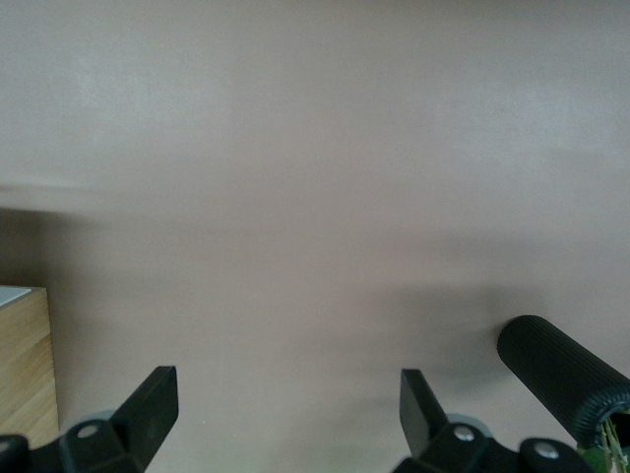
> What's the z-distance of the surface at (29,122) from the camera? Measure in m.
The camera is 0.515m from the surface at (29,122).
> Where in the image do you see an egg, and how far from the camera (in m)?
There isn't an egg in this view.
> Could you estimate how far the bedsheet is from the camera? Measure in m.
I can't spot any bedsheet.
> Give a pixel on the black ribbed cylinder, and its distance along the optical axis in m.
(555,379), 0.475m
